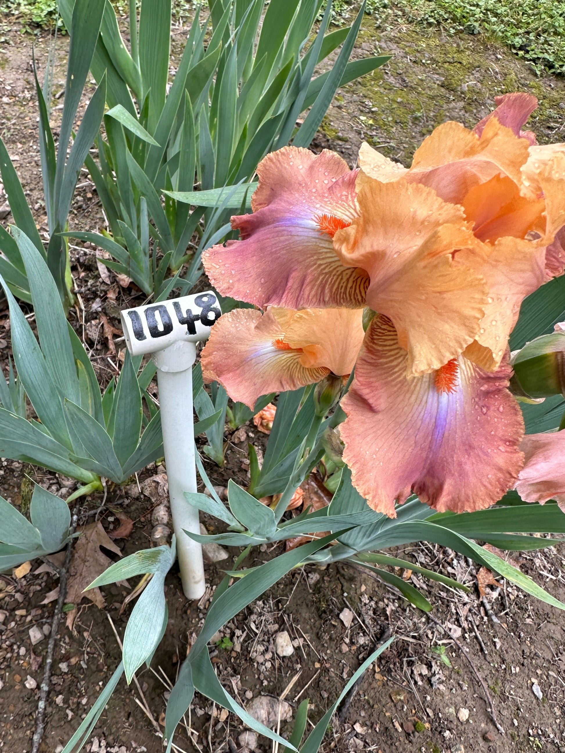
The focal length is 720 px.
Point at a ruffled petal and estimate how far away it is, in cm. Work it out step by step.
Pixel: (428, 430)
Endpoints: (350, 388), (516, 478)
Apparent size = √((516 − 350)² + (478 − 388)²) = 189 px
Real size ≈ 8.6 cm
Distance from the camera = focal length × real size / apparent size = 720 × 8.6 / 189 = 32.8 cm
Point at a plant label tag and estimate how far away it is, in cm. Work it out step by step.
Pixel: (169, 322)
Endpoints: (124, 335), (219, 308)
Apparent size = √((219 − 124)² + (335 − 308)²) = 99 px
Real size ≈ 5.5 cm
Distance from the camera = focal length × real size / apparent size = 720 × 5.5 / 99 = 40.0 cm
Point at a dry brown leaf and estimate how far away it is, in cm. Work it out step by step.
Pixel: (89, 564)
Endpoints: (71, 626), (99, 521)
Apparent size = √((99 − 71)² + (626 − 521)²) = 109 px
Real size ≈ 9.2 cm
Distance from the camera = focal length × real size / apparent size = 720 × 9.2 / 109 = 60.8 cm
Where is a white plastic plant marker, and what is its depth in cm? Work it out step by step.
Pixel: (175, 405)
Endpoints: (169, 301), (191, 597)
Apparent size = √((191 − 169)² + (597 − 301)²) = 297 px
Real size ≈ 17.9 cm
Distance from the camera = focal length × real size / apparent size = 720 × 17.9 / 297 = 43.4 cm
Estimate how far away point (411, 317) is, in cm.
31.4
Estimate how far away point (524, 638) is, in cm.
66.4
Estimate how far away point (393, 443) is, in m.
0.33
